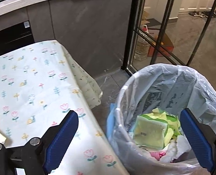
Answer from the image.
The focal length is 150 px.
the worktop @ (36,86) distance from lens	29.5 cm
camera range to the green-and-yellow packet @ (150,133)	34.0 cm
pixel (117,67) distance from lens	128.2 cm
